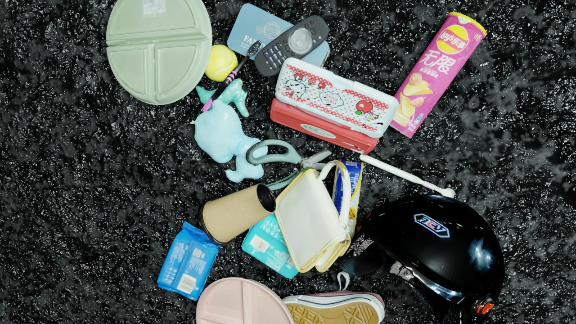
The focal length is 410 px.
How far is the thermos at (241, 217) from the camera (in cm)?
77.8
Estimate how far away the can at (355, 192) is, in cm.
77.2
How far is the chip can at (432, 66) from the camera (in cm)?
71.5
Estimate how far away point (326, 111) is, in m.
0.682
